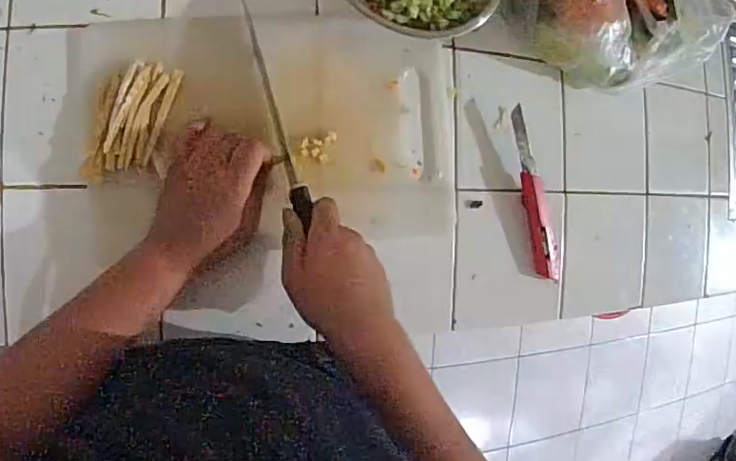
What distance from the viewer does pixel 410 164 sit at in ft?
1.981

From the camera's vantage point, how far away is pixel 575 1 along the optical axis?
56.3 centimetres

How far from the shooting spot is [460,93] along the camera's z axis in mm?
626

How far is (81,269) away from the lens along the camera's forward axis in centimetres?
48.8

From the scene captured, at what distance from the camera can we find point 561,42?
0.602m

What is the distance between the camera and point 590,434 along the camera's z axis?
1933 millimetres

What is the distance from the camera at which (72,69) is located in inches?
19.05
